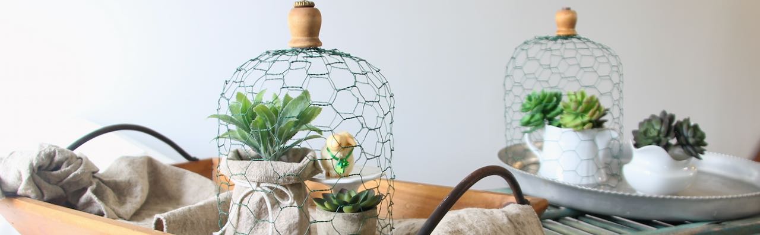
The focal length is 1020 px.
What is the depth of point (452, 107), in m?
2.21
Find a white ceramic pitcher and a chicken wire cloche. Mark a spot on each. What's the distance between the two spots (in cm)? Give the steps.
White ceramic pitcher: pixel (574, 154), depth ≈ 153.3 cm
Chicken wire cloche: pixel (566, 105), depth ≈ 155.7 cm
Difference across the image ≈ 7.5 cm
Depth difference = 155.7 − 153.3 = 2.4 cm
Total distance = √(difference across the image² + depth difference²) = √(7.5² + 2.4²) = 7.9 cm
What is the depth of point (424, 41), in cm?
213.0
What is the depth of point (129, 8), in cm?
182.7
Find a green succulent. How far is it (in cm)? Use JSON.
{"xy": [270, 122], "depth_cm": 116.4}
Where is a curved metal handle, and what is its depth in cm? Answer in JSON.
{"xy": [132, 129], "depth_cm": 156.4}
